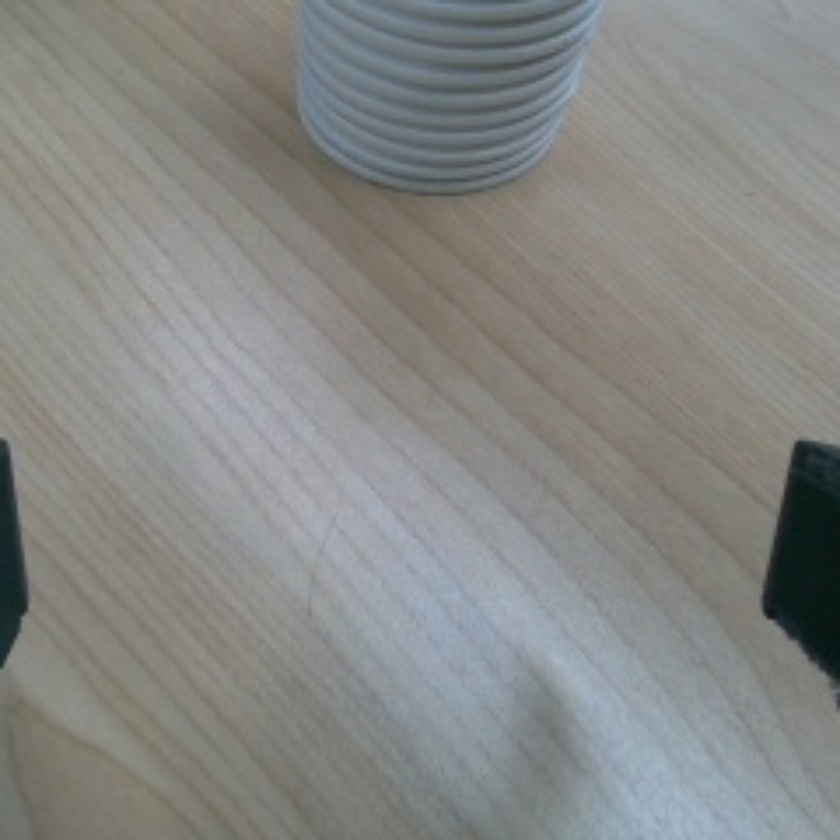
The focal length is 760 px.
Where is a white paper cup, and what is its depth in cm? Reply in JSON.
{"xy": [435, 82], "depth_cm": 16.5}
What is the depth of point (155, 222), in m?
0.19
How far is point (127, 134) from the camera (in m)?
0.20
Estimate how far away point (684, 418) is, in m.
0.16
